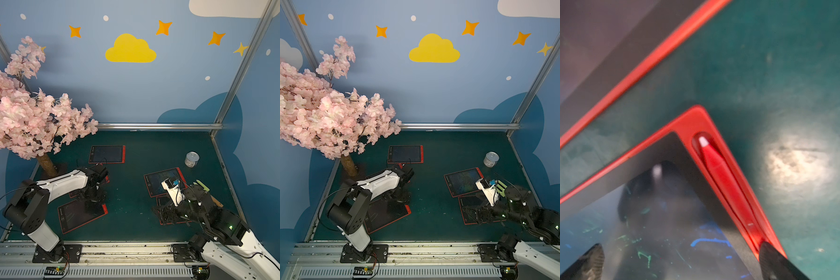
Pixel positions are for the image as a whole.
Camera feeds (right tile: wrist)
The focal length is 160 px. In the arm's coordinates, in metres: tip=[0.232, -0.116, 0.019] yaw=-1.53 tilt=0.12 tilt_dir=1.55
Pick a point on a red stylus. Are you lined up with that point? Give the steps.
Red stylus: pixel (725, 182)
Going straight down, the gripper lands at: (682, 237)
Gap right in the picture: about 0.022 m
Gap up in the picture: about 0.040 m
Picture right, in the arm's axes = (cos(yaw), sin(yaw)) = (cos(-1.53), sin(-1.53)) = (0.041, -0.999)
Picture up, in the arm's axes = (-sin(yaw), cos(yaw)) = (0.999, 0.041)
Move = gap right * picture right + gap up * picture up = 0.022 * (0.041, -0.999) + 0.040 * (0.999, 0.041) = (0.041, -0.020) m
New position = tip + move = (0.232, -0.116) + (0.041, -0.020) = (0.273, -0.136) m
Distance to move = sqrt(0.041^2 + (-0.020)^2) = 0.046 m
Lined up (within 0.02 m)? 0.046 >= 0.02, so no
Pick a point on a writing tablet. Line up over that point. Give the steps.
Writing tablet: pixel (593, 223)
Going straight down, the gripper lands at: (682, 237)
Gap right in the picture: about -0.059 m
Gap up in the picture: about 0.003 m
Picture right, in the arm's axes = (cos(yaw), sin(yaw)) = (cos(-1.53), sin(-1.53)) = (0.041, -0.999)
Picture up, in the arm's axes = (-sin(yaw), cos(yaw)) = (0.999, 0.041)
Move = gap right * picture right + gap up * picture up = -0.059 * (0.041, -0.999) + 0.003 * (0.999, 0.041) = (0.001, 0.059) m
New position = tip + move = (0.232, -0.116) + (0.001, 0.059) = (0.233, -0.057) m
Distance to move = sqrt(0.001^2 + 0.059^2) = 0.059 m
Lined up to begin with (within 0.02 m)? 0.059 >= 0.02, so no
